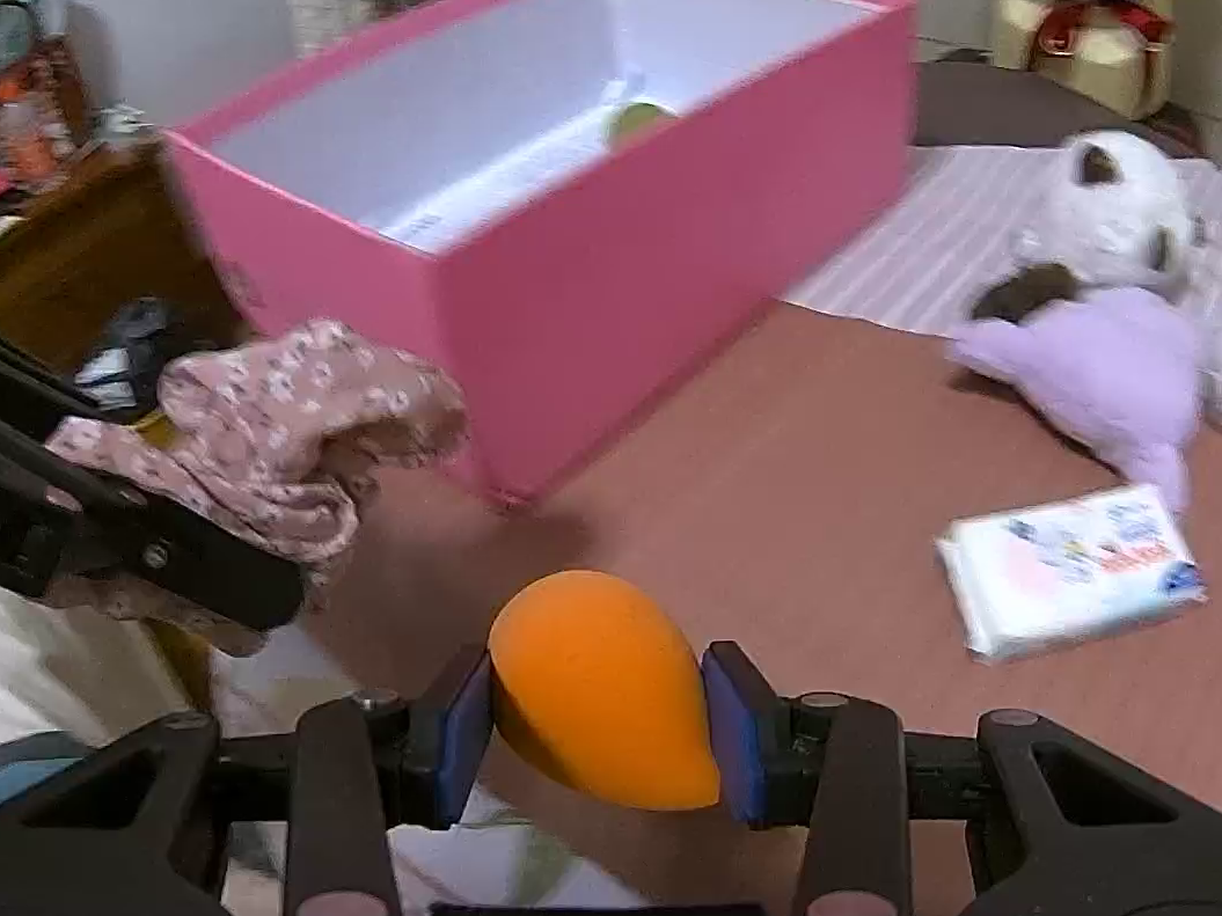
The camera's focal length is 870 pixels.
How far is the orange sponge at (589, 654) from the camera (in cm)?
14.4
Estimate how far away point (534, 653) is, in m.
0.13
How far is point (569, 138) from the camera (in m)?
0.49
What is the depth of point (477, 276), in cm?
23.6
